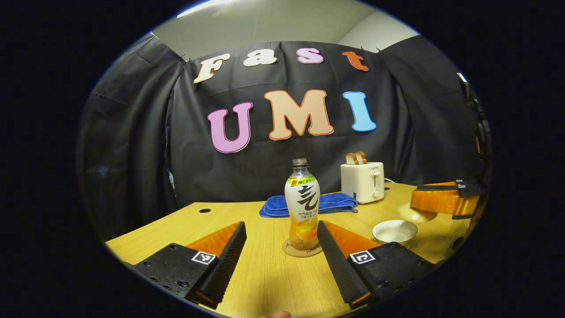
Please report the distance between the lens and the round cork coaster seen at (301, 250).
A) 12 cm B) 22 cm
B
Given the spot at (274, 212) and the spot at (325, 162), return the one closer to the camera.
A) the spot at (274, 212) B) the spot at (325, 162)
A
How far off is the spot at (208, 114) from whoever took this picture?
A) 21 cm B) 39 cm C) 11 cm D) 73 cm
D
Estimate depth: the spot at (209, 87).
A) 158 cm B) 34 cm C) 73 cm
C
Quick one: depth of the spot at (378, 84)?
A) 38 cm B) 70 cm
B
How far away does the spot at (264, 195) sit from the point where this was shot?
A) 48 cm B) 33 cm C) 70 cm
C
